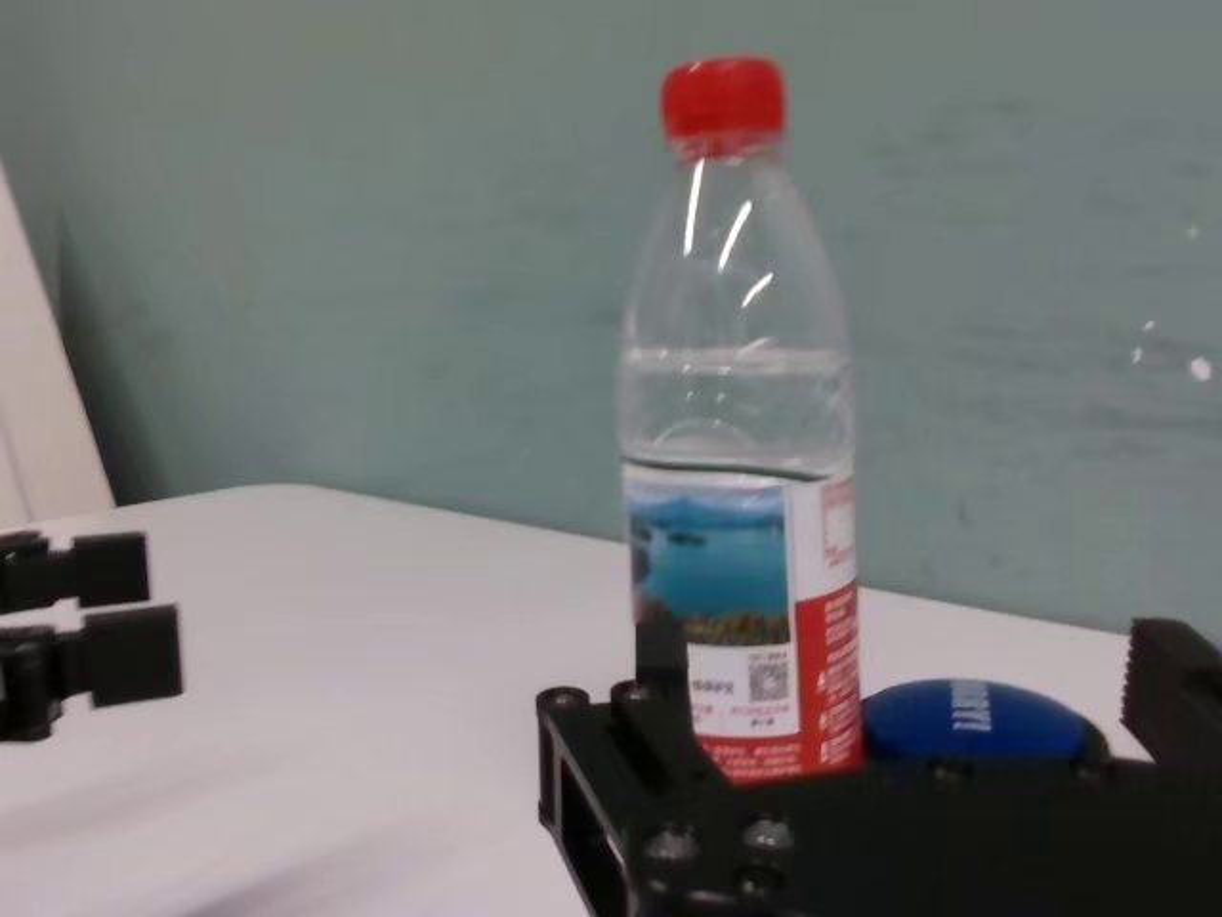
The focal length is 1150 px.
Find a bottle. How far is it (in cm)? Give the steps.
Location: (736, 367)
Endpoints: (619, 423), (852, 417)
Size in pixels = sqrt((852 - 619)**2 + (423 - 417)**2) = 233 px
True size ~ 6.1 cm
Depth = focal length * true size / size in pixels = 1150 * 6.1 / 233 = 30.1 cm
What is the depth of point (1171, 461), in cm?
51.1
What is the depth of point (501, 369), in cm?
79.5
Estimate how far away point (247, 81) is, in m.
0.941
